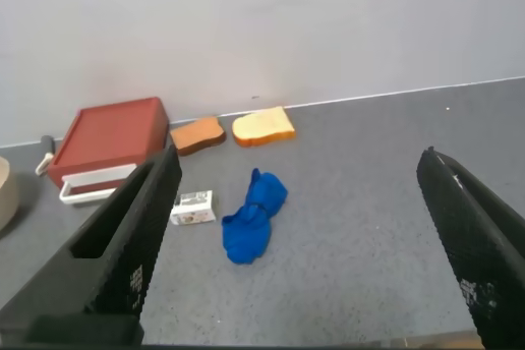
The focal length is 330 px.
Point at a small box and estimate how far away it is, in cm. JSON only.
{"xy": [191, 208], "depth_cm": 57.0}
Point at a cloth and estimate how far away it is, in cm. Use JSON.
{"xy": [252, 216], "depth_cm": 52.6}
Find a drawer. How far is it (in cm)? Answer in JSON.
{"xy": [113, 138], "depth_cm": 68.7}
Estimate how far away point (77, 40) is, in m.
0.685
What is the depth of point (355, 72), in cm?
78.2
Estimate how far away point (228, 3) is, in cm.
66.1
